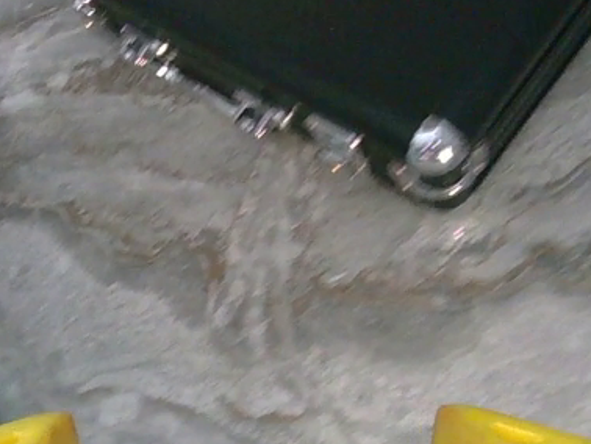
the surface at (x=532, y=329) camera distance (mm) = 254
the surface at (x=161, y=32) camera range (mm) = 310
depth reading for the surface at (x=590, y=258) (mm) = 258
the surface at (x=479, y=347) depth estimate (mm) = 258
the surface at (x=565, y=30) vs the surface at (x=14, y=57) nearer = surface at (x=565, y=30)
the surface at (x=565, y=30) → the surface at (x=499, y=42) length (mm) = 30
camera range to the surface at (x=499, y=42) (mm) = 233
distance from the surface at (x=479, y=347) to the surface at (x=532, y=329) (mm) = 22
